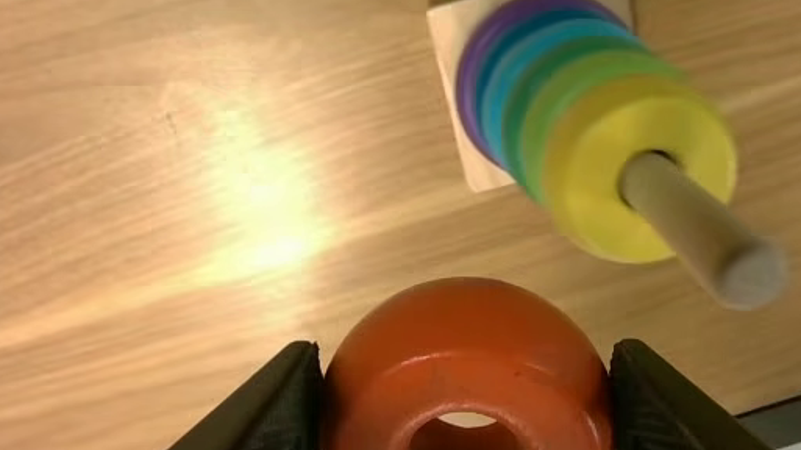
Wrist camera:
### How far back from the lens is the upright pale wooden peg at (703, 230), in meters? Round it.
0.11 m

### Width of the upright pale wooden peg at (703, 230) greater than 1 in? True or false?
false

